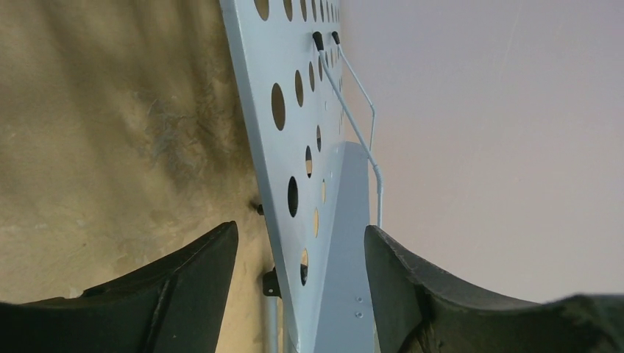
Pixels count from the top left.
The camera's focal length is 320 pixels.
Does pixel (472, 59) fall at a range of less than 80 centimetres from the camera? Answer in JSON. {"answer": true}
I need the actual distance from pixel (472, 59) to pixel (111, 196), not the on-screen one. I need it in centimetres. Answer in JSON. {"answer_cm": 45.3}
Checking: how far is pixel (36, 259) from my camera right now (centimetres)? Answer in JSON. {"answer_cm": 15.5}
